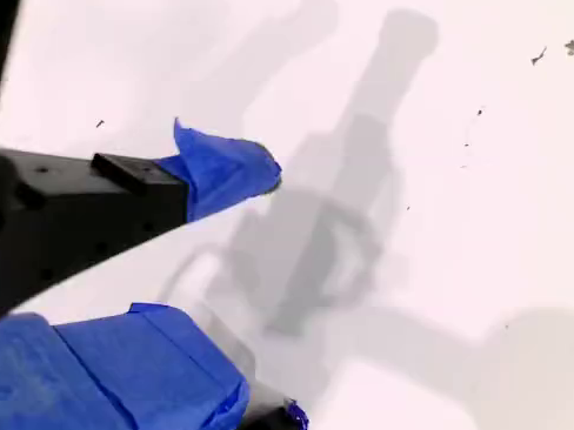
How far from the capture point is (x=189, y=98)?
179 mm

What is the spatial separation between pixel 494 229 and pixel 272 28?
0.328 ft

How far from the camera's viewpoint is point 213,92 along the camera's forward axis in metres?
0.172

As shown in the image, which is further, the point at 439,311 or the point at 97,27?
the point at 97,27

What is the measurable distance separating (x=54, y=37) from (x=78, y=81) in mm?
41

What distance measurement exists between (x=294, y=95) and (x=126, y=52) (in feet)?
0.323

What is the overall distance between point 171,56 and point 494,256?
5.70 inches

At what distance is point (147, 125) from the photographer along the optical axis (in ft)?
0.628

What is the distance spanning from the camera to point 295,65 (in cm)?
15.1

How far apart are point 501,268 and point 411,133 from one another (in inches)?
1.69

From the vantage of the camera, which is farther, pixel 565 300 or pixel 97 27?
pixel 97 27

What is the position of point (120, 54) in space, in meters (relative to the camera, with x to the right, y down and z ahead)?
(-0.075, -0.073, 0.209)

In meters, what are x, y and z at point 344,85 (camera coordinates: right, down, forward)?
(0.017, -0.040, 0.140)

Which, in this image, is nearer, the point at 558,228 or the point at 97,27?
the point at 558,228

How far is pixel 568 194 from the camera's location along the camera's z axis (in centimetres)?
10.4

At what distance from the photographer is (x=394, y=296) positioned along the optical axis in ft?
0.409

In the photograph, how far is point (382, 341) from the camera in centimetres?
12.5

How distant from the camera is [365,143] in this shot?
135 mm

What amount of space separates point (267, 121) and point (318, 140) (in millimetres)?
22

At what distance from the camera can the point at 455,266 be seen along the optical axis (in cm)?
11.6

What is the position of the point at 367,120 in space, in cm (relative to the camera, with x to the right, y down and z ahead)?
(2.4, -2.8, 13.5)
